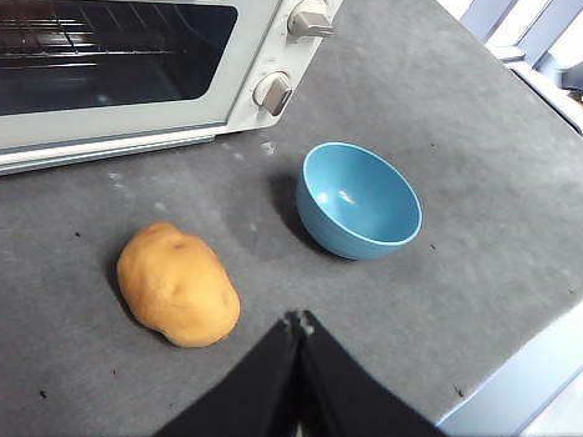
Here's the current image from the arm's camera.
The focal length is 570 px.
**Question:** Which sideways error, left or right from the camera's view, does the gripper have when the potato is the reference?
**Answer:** right

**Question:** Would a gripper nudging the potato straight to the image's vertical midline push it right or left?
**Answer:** right

